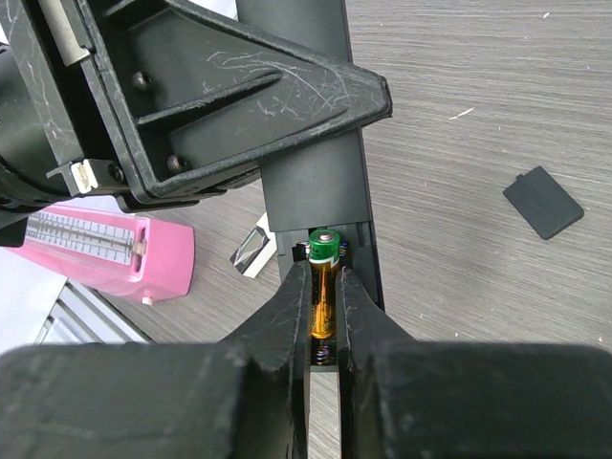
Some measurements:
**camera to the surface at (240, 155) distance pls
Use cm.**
13.5

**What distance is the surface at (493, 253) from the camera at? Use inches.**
13.6

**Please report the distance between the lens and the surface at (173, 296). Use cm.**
54.0

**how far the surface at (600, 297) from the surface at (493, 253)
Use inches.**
3.3

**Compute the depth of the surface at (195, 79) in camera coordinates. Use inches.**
5.6

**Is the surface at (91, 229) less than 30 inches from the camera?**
yes

